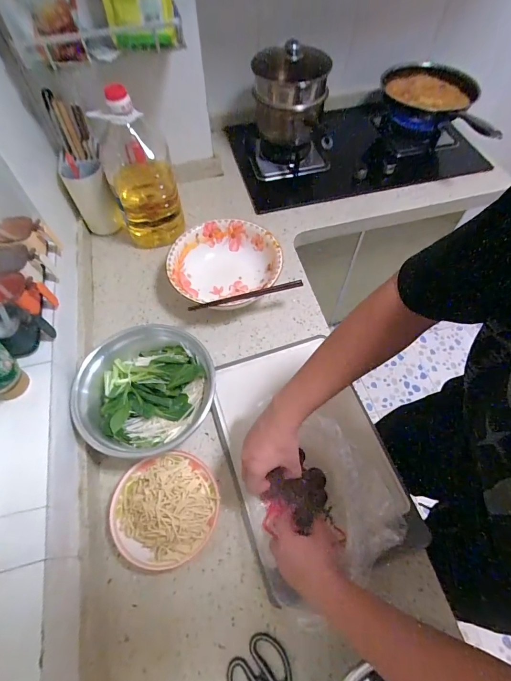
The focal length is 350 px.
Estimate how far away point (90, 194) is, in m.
0.805
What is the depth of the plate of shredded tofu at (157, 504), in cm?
58.0
